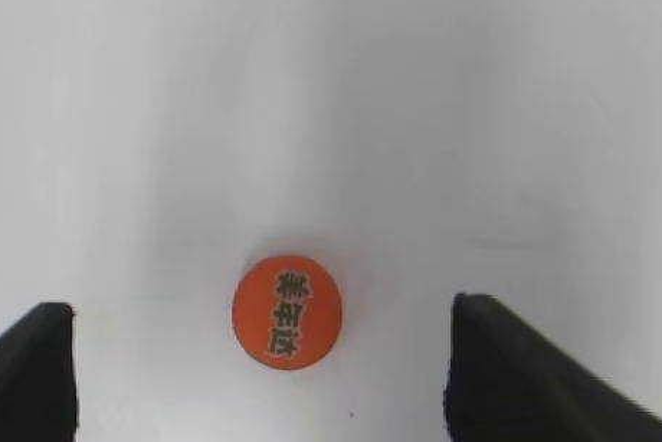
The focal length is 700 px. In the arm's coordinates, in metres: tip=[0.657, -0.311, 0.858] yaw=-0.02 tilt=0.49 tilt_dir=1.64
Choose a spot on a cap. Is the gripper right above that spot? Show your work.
Cap: at (289, 310)
Going straight down, the gripper lands at: (269, 327)
Offset right in the image ≈ 0.005 m
Offset up in the image ≈ 0.004 m
Image right, in the arm's axes = (cos(yaw), sin(yaw)) = (cos(-0.02), sin(-0.02)) = (1.000, -0.020)
Image up, in the arm's axes = (-sin(yaw), cos(yaw)) = (0.020, 1.000)
Move = offset right × image right + offset up × image up = 0.005 × (1.000, -0.020) + 0.004 × (0.020, 1.000) = (0.005, 0.004) m
Goal = tip + move = (0.657, -0.311) + (0.005, 0.004) = (0.662, -0.307) m
Distance to move = √(0.005² + 0.004²) = 0.006 m
Lined up (within 0.02 m)? 0.006 < 0.02, so yes
